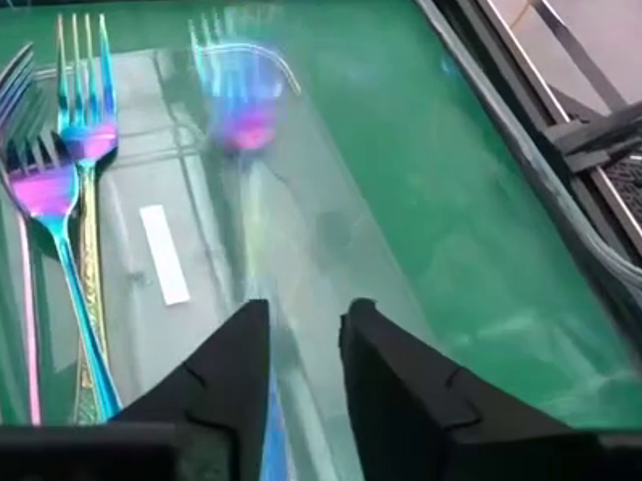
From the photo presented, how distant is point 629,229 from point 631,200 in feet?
1.58

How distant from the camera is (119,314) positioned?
18.5 cm

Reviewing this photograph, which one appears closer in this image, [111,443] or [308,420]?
[111,443]

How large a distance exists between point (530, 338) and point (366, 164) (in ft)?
0.34

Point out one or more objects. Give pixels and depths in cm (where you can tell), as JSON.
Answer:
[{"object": "white sticker", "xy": [161, 253], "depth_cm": 19.9}, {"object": "clear tub", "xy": [443, 135]}, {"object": "blurred iridescent fork", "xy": [246, 103], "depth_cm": 24.8}]

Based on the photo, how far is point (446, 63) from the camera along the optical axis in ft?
0.98

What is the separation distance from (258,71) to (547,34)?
1.82 m

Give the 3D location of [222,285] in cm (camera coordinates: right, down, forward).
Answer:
(-3.9, 1.7, 20.0)

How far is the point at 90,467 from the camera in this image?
0.03 meters

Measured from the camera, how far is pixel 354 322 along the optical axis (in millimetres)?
94

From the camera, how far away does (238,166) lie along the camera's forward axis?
0.750 ft

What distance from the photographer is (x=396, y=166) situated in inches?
10.03

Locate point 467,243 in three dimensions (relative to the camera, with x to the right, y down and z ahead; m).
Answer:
(0.065, 0.001, 0.245)

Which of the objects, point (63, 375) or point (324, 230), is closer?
point (63, 375)

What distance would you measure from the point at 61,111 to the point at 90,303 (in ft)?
0.30

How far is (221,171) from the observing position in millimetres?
225

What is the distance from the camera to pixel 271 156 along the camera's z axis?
235 millimetres

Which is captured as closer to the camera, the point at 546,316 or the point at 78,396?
the point at 78,396
